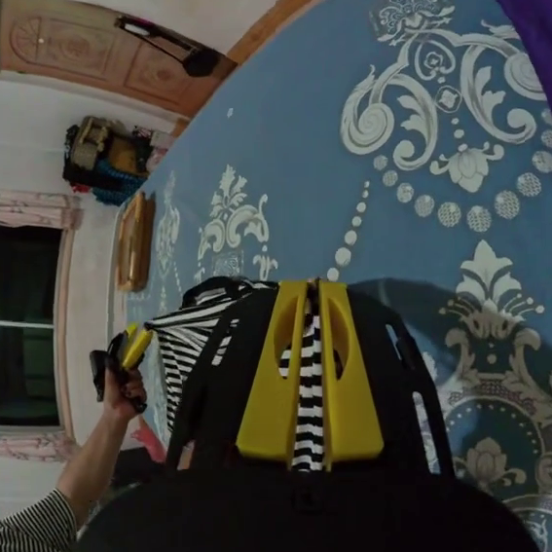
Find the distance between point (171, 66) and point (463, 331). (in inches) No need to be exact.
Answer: About 130 in apart.
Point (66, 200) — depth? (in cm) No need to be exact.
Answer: It's roughly 313 cm from the lens.
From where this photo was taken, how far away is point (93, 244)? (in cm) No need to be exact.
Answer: It's about 330 cm away.
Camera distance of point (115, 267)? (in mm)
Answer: About 1328 mm.
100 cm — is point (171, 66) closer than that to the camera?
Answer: No
